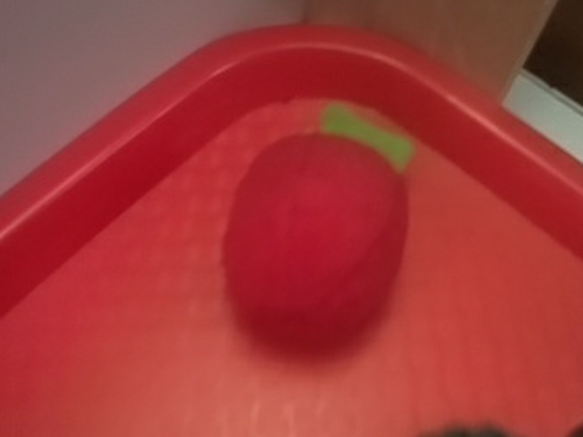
1. depth from camera for point <98, 342>
15.0 cm
2. Give me the range from the camera to point <509, 84>.
17.7 cm
3. What's the range from the camera to point <93, 183>?
16.1 cm
4. Where along the depth axis is point <18, 68>, counting from the camera?
14.3 cm
5. How much farther than point <130, 301> is point <295, 75> from the camera?
3.4 cm
6. Please tell me the depth of point <293, 117> as seen from the camera.
19.1 cm
7. Say how far point <18, 68> is from point <98, 342>.
6.8 cm
